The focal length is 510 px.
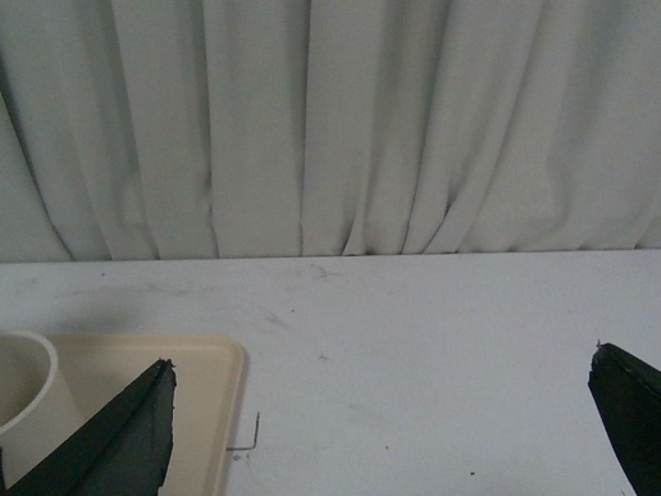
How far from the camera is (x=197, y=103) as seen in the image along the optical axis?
49.6cm

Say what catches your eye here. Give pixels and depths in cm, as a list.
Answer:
- white table (450, 319): 53.3 cm
- plate (210, 447): 38.9 cm

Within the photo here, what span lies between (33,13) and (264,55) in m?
0.208

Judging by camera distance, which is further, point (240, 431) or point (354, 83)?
point (354, 83)

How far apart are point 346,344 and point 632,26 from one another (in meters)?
0.403

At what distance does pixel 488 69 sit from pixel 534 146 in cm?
11.0

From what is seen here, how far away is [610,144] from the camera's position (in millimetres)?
548

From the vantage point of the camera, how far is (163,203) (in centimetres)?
56.1

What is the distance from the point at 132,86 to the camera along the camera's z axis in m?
0.475

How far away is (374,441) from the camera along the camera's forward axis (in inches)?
15.83

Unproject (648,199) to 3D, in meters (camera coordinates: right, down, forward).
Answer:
(0.371, -0.057, 0.597)

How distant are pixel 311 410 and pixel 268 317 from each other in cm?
13.4

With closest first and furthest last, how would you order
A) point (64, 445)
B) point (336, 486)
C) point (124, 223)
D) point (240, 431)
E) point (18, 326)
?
point (64, 445)
point (336, 486)
point (240, 431)
point (18, 326)
point (124, 223)

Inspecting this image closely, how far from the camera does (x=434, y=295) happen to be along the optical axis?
1.870ft

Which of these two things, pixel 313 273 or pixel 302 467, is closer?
pixel 302 467

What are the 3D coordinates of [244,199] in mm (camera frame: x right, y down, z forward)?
(-96, -54, 566)

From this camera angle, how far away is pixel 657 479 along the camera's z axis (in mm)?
83

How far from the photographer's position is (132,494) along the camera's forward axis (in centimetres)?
8.1
